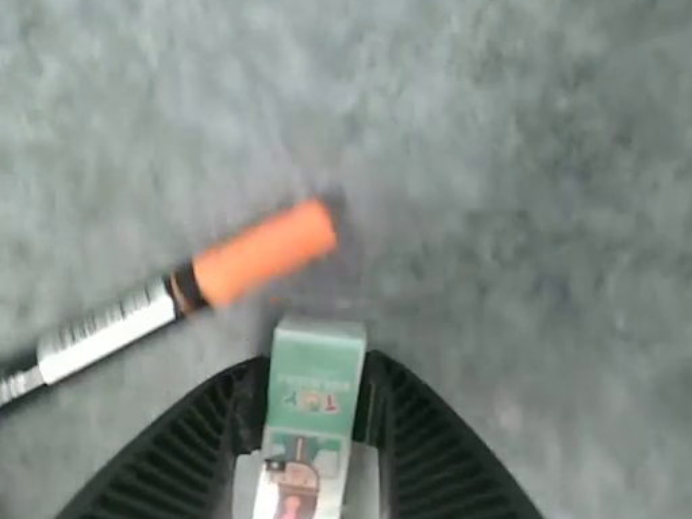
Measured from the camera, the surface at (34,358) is one hundred twenty-one millimetres away.
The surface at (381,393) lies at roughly one hundred twelve millimetres from the camera.
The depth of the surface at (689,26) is one hundred eighteen millimetres.
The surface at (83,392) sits one hundred twenty-nine millimetres from the camera.
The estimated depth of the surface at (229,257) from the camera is one hundred sixteen millimetres.
